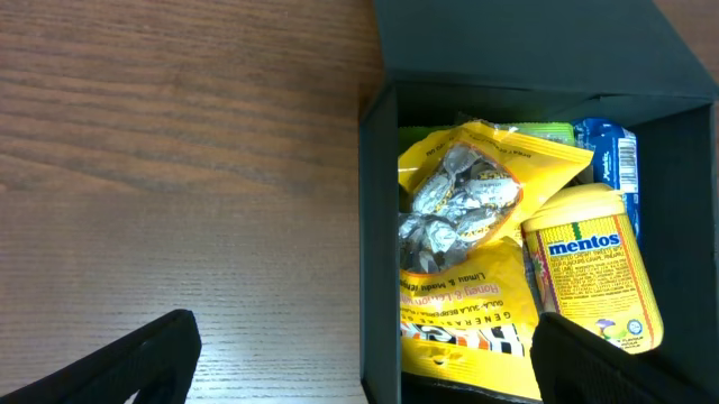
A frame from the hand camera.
Want to know: the yellow packet at pixel [528, 164] or the yellow plastic bottle, nearer the gripper tips?
Answer: yellow packet
I need to line up with the lid at pixel [598, 46]. How far sideways (meters)? Positive means right.
Answer: +0.137
Along the approach axis only, how far from the fingertips to the lid at pixel [598, 46] (meters)?
Answer: 0.158
